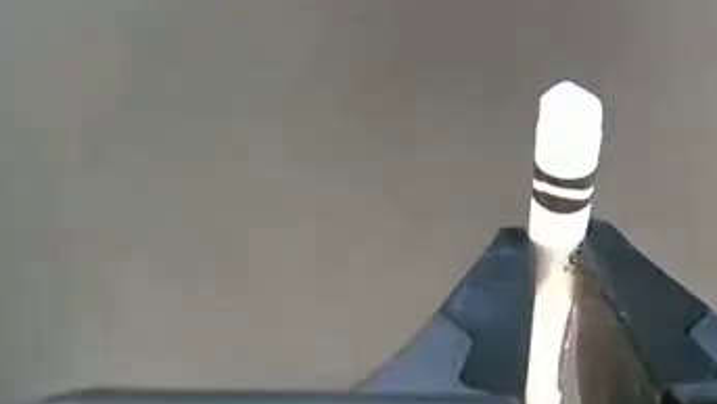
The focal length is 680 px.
estimated depth of the white crayon at pixel (561, 158):
8.5 centimeters
point (389, 149) distance to camera:
13.6 centimeters
sensor-to-point (651, 335) distance:
6.6 centimeters
point (99, 3) depth from viewpoint:
12.2 centimeters
greater camera distance (point (600, 367), point (256, 126)):
point (256, 126)
distance camera to point (86, 193):
14.1 centimeters
depth reading for point (82, 308):
15.5 centimeters
estimated 3D distance, the white crayon at pixel (561, 158) to point (600, 367):
2.9 centimeters
